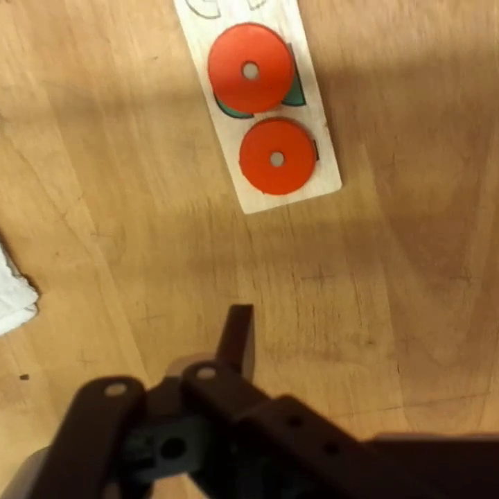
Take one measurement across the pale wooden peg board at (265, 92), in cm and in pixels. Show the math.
Real size ≈ 5.3 cm
Endpoints: (208, 108), (316, 79)
Apparent size = √((316 − 208)² + (108 − 79)²) = 112 px
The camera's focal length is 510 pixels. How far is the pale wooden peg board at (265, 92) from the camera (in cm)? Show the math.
Depth = focal length × real size / apparent size = 510 × 5.3 / 112 = 24.1 cm
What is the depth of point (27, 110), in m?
0.26
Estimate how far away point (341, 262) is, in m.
0.28
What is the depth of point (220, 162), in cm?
26.5
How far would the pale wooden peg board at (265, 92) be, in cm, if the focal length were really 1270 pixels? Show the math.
Depth = focal length × real size / apparent size = 1270 × 5.3 / 112 = 60.1 cm
